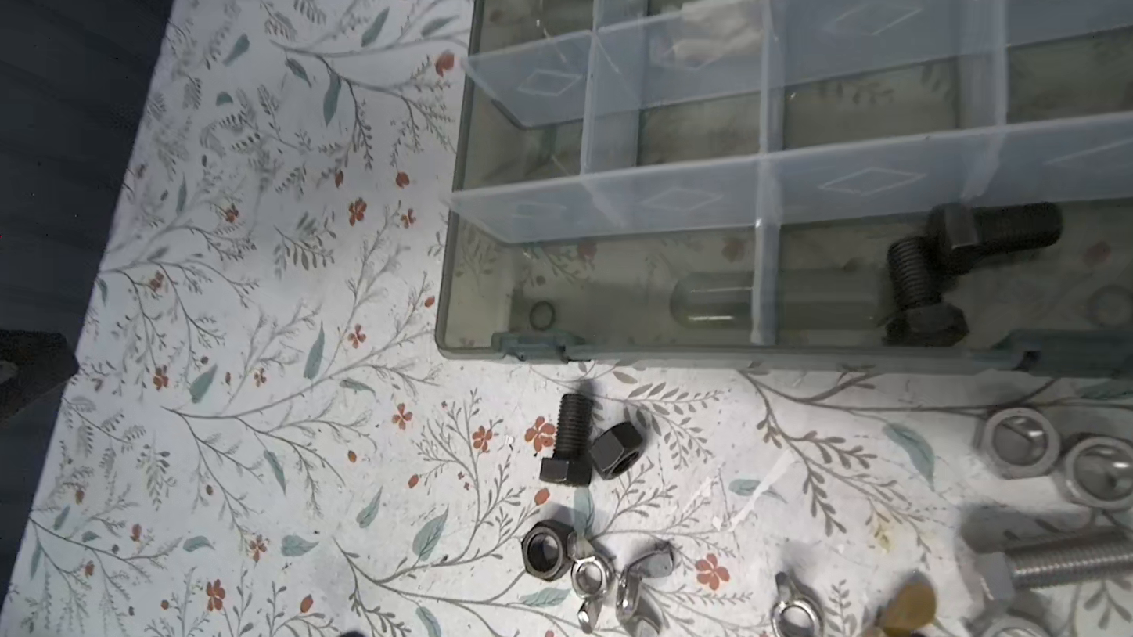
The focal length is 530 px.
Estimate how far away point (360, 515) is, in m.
0.307
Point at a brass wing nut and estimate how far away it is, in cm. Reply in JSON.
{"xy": [897, 618], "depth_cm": 19.6}
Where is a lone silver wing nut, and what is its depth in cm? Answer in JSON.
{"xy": [796, 628], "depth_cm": 21.4}
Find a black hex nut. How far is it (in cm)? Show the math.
Location: (616, 448)
Endpoints: (593, 467), (640, 430)
Size in the image = √((640 − 593)² + (467 − 430)²) = 60 px
Actual size ≈ 2.6 cm
Distance from the camera = focal length × actual size ÷ size in the image = 530 × 2.6 ÷ 60 = 23.0 cm
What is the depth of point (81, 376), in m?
0.434
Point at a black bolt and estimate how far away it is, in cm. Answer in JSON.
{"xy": [569, 440], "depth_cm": 24.8}
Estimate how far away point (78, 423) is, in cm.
42.5
